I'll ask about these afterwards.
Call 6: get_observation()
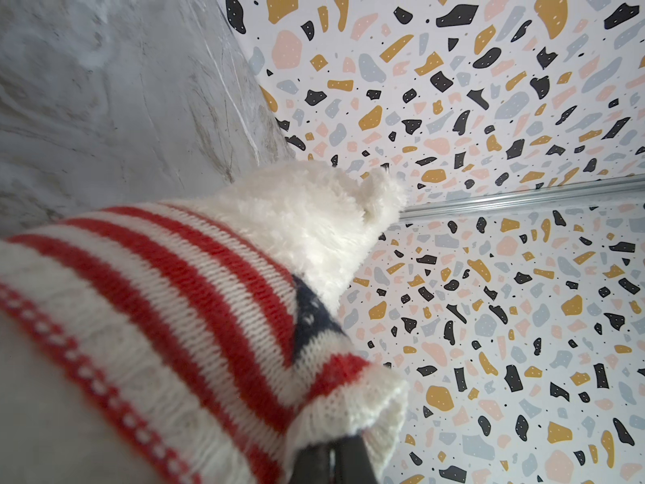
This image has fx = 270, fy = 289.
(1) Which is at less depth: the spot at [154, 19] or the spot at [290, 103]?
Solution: Looks like the spot at [154, 19].
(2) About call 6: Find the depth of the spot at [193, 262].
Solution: The depth is 84 millimetres.
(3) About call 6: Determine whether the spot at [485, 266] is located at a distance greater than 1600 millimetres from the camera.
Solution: No.
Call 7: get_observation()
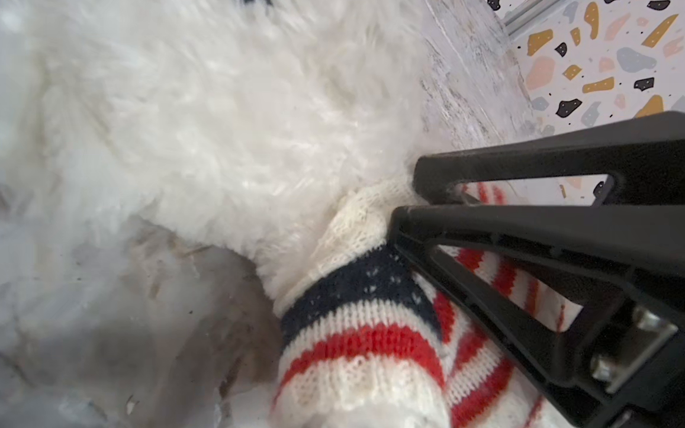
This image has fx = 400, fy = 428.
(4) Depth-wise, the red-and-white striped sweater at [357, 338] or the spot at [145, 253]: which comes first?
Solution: The closer one is the red-and-white striped sweater at [357, 338].
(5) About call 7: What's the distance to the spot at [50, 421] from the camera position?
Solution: It's 108 millimetres away.
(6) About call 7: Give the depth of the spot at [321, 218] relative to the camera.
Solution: Approximately 129 millimetres.
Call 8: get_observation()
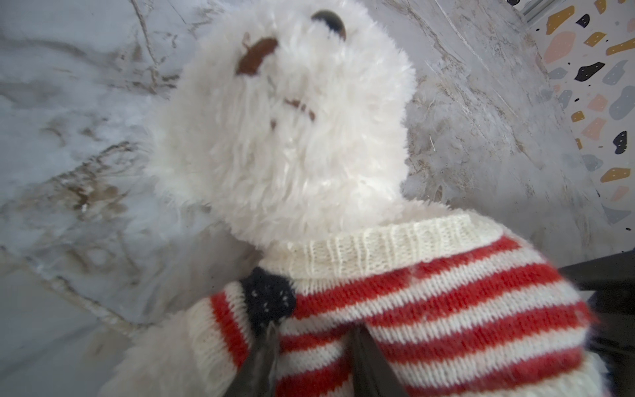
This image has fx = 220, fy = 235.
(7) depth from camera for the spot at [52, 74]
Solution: The depth is 119 millimetres.
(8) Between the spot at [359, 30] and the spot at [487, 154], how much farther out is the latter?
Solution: Close to 210 millimetres.
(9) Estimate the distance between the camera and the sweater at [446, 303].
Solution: It's roughly 82 millimetres from the lens.
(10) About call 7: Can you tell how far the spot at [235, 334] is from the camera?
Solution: Roughly 158 millimetres from the viewpoint.
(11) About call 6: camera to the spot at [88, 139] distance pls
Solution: Depth: 214 millimetres.
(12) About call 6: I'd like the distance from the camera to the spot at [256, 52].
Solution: Around 493 millimetres.
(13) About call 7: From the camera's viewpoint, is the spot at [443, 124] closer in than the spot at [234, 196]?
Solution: No.
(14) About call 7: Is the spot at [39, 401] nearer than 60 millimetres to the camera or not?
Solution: No.
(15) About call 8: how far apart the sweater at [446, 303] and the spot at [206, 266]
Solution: Straight line: 119 millimetres.
